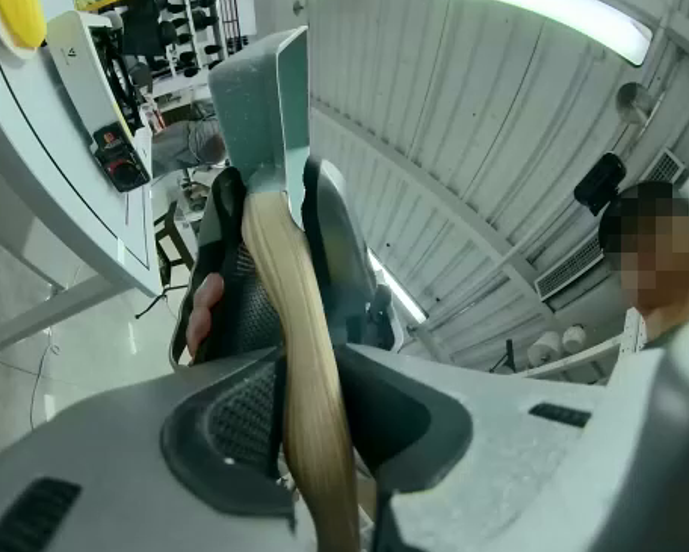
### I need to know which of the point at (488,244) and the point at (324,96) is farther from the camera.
The point at (324,96), it's more distant.

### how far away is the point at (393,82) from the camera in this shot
The point at (393,82) sits about 168 cm away.

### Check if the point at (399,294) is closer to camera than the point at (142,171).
No.

